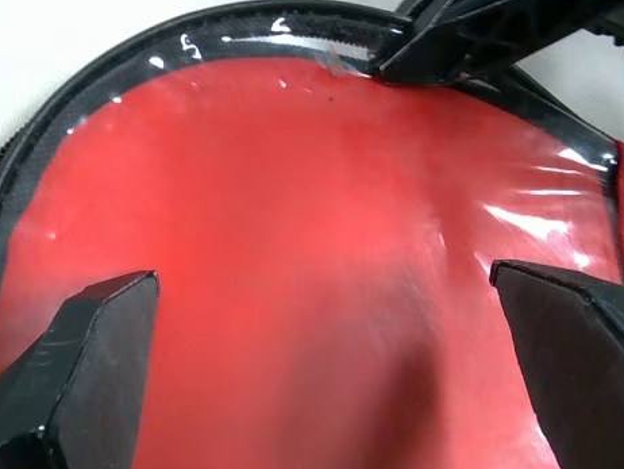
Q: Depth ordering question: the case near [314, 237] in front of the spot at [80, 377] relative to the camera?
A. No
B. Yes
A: A
